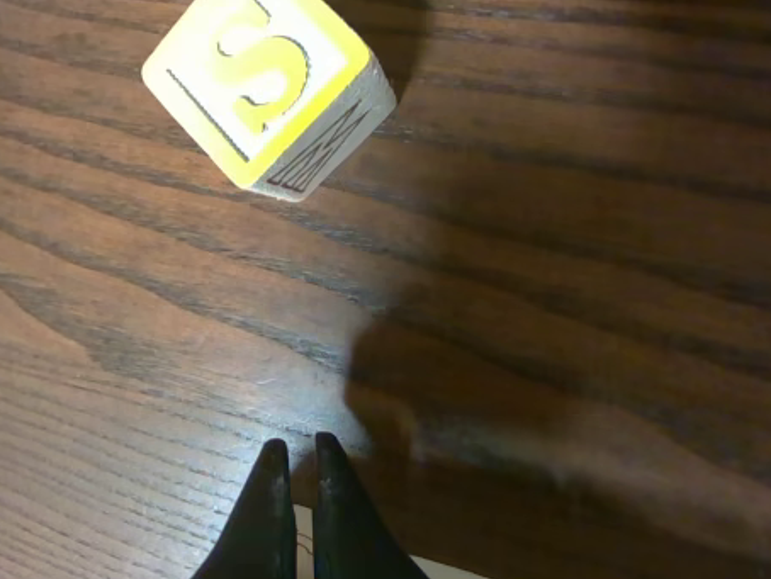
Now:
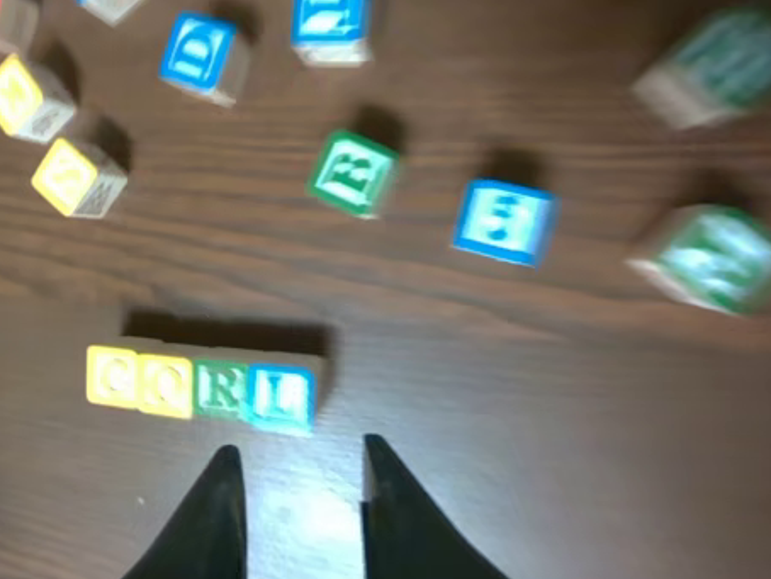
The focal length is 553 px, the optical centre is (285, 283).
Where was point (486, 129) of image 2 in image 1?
out of view
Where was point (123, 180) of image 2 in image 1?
[385, 103]
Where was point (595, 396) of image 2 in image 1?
out of view
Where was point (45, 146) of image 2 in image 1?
[165, 1]
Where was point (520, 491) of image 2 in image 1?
out of view
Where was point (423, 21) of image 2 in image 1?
out of view
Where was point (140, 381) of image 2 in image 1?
out of view
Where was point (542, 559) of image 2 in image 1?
out of view
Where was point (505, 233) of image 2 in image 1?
out of view
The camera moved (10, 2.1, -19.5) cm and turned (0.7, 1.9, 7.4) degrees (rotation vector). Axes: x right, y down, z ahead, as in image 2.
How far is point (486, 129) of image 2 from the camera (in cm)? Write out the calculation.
Match in image 1: out of view, so can't triangulate
Depth by eye ≈ 25.4 cm
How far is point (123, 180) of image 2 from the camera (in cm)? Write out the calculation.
Match in image 1: (385, 103)
Lens distortion: small
Without the rotation = (385, 103) rotated by (-0.7, -1.9, -7.4) degrees = (343, 101)
Parallax in x = 343 − 123 = 220 px
Pixels from centre = 343 − 285 = 58 px
Depth = (focal length × move right − pixels from centre × move ahead) ÷ parallax = (553 × 10 − 58 × (-19.5)) ÷ 220 = (5530 − (-1131)) ÷ 220 = 6661 ÷ 220 = 30.3 cm
